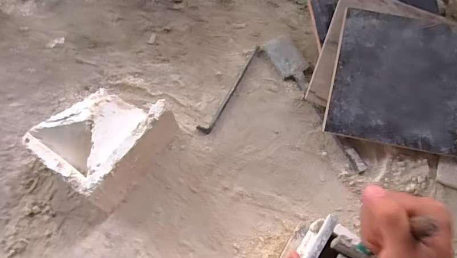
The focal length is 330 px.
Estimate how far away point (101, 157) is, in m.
0.537
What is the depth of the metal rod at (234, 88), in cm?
66.7
